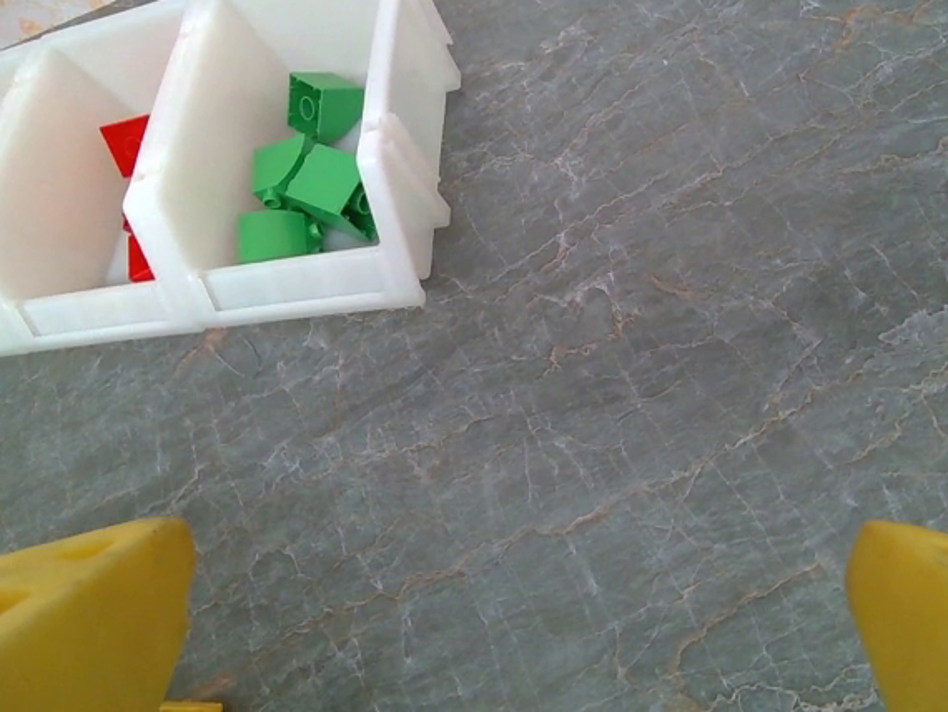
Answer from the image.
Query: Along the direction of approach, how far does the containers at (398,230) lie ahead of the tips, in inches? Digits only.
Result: 7.5
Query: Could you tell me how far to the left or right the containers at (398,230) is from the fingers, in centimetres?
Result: left: 5.2
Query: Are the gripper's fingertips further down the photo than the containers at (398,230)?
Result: yes
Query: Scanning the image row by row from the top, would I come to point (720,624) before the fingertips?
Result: no
